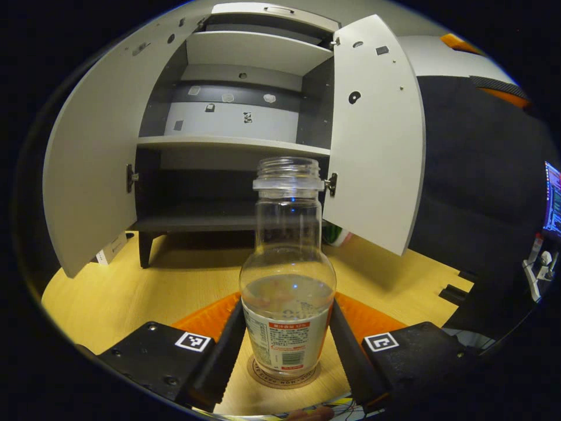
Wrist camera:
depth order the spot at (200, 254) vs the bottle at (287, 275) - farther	The spot at (200, 254).
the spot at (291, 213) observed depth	10.1 cm.
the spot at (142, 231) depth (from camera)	32.5 cm.
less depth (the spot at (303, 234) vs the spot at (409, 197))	The spot at (303, 234).
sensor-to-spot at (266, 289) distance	9.7 cm.
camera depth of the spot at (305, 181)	10.1 cm.
